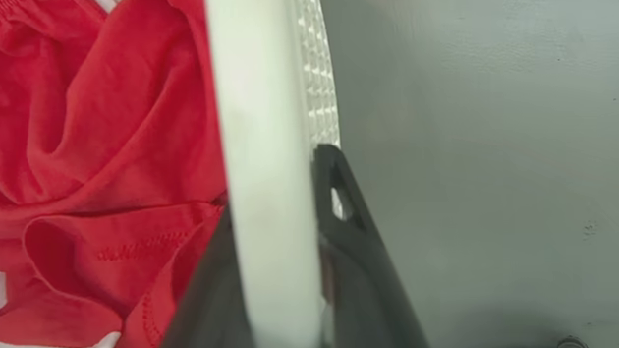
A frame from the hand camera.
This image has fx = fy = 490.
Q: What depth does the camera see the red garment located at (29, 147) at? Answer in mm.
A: Approx. 171 millimetres.
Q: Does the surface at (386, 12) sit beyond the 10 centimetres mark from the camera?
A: Yes.
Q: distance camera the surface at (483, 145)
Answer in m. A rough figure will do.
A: Approx. 0.19 metres.
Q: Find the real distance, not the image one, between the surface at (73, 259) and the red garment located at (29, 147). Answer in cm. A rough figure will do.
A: Approx. 5 centimetres.
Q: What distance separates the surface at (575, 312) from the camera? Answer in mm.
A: Approx. 190 millimetres.
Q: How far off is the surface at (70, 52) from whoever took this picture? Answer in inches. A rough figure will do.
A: Approx. 7 inches.
